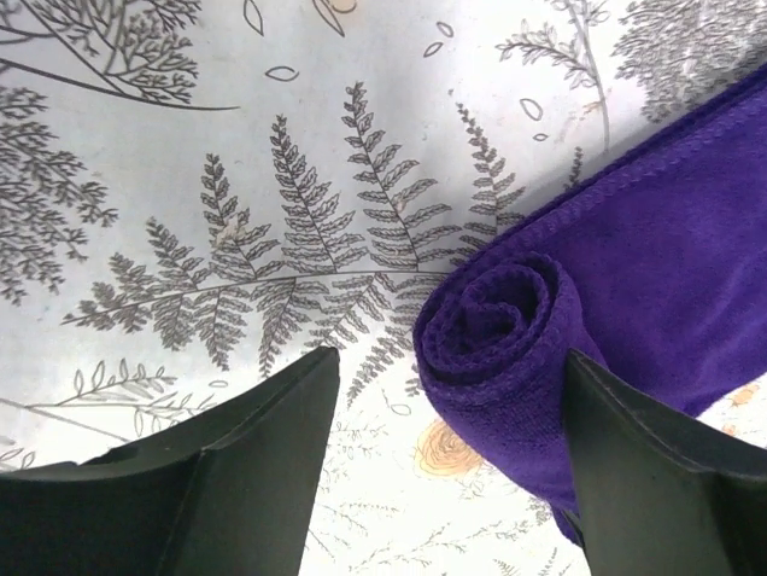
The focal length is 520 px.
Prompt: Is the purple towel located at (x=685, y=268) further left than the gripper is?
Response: No.

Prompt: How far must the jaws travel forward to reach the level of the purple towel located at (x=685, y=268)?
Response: Still 4.9 centimeters.

